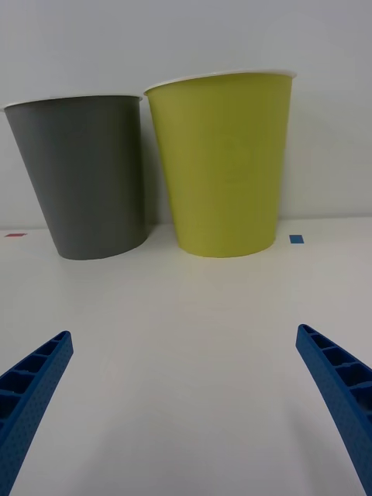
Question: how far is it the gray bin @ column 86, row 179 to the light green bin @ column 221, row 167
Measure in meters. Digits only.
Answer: 0.189

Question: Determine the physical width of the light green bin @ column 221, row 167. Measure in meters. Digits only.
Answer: 0.165

